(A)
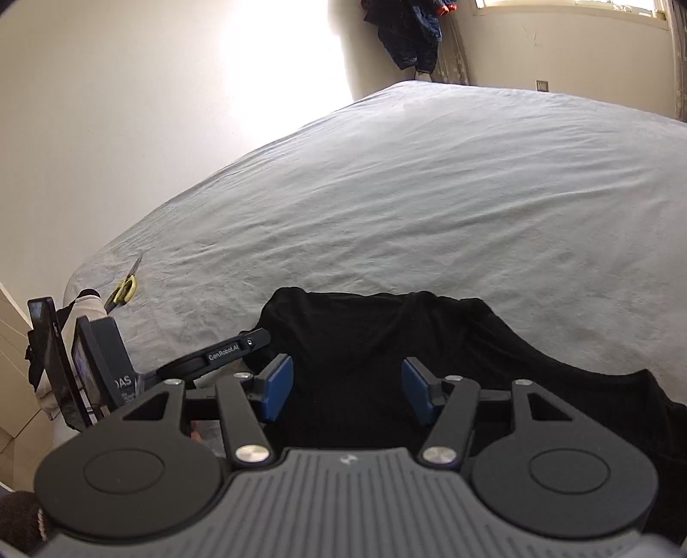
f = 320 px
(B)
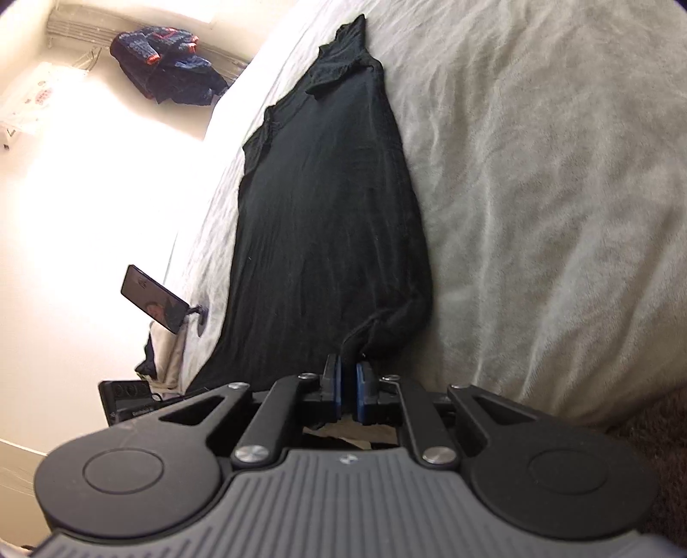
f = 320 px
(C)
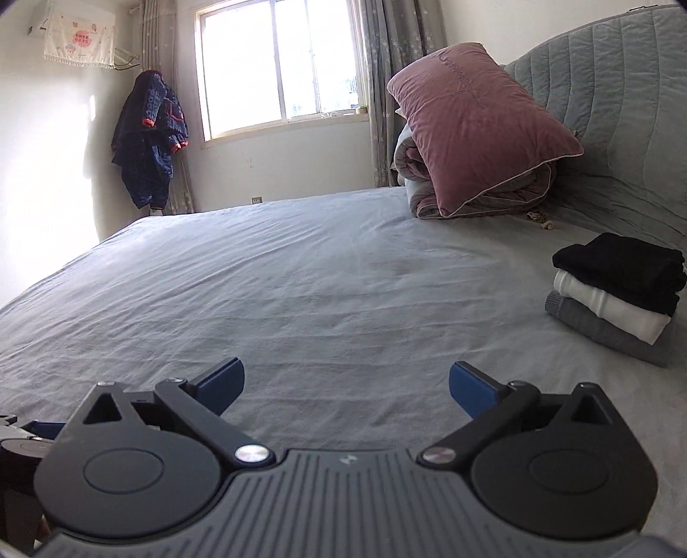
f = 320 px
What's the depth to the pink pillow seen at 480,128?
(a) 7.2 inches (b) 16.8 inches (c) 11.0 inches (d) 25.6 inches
d

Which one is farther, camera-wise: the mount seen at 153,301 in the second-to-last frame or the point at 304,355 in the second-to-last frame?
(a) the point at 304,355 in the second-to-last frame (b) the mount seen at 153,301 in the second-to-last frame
b

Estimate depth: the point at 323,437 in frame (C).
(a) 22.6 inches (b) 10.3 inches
b

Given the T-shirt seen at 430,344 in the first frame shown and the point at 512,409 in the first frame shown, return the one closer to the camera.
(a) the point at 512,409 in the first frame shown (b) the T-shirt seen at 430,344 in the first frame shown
a

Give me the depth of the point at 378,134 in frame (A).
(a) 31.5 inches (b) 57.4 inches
a

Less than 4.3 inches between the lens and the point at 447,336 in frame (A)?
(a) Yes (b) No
b

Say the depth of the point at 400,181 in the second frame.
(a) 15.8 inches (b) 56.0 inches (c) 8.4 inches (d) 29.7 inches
c

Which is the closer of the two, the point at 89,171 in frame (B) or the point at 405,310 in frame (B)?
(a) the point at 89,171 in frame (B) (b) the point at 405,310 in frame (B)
b

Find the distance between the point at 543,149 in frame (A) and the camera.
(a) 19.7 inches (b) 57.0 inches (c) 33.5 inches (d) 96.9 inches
a

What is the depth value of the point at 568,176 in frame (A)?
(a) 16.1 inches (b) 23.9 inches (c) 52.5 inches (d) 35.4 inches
a

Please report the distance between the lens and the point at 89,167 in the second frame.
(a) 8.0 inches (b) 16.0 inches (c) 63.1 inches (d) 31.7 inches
c

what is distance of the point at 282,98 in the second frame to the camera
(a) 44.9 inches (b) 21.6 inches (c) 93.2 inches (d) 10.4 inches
b

